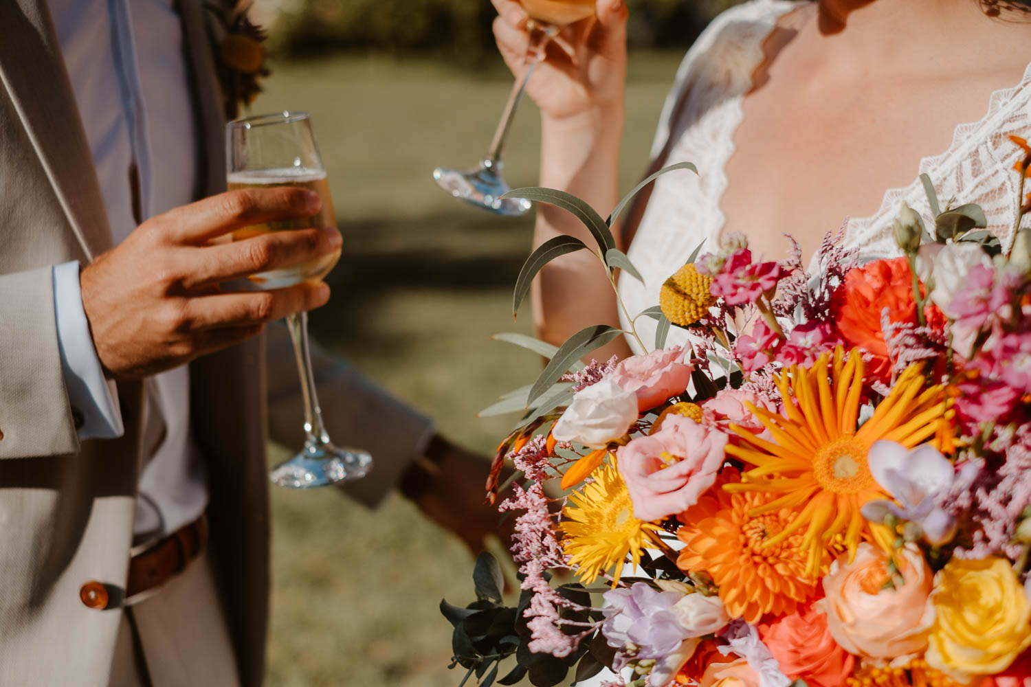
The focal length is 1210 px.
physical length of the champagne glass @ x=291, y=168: 23 cm
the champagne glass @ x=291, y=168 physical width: 7 cm
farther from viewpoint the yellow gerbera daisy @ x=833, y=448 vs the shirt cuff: the shirt cuff
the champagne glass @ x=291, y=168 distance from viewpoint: 75 cm
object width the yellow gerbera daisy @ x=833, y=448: 9 cm
